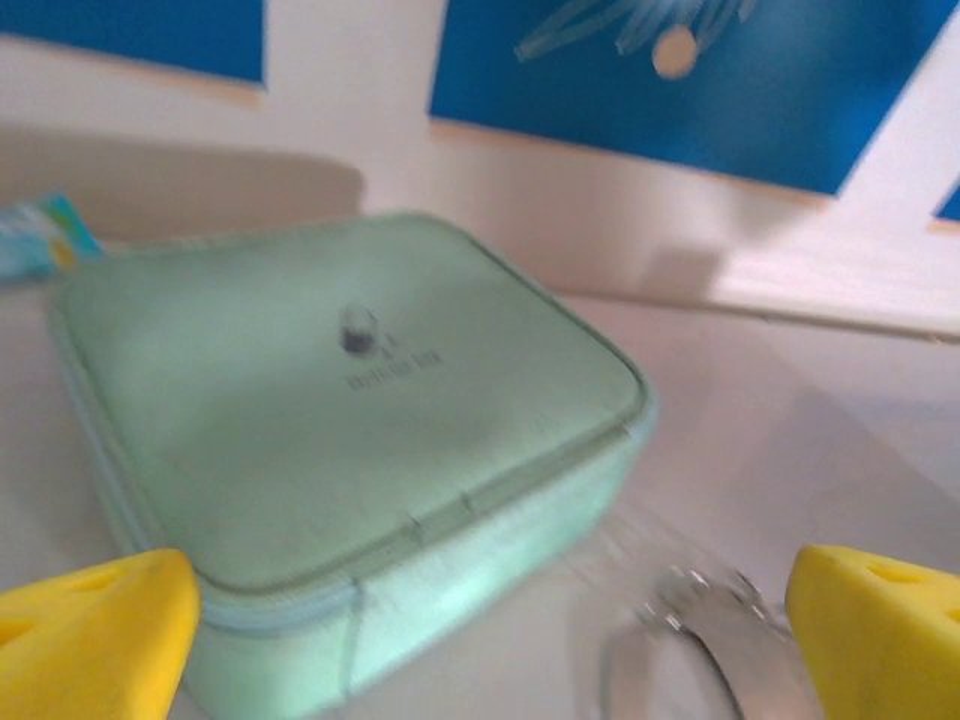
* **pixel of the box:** column 345, row 405
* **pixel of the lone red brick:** lone red brick not found
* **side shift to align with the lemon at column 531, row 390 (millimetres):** not in this picture
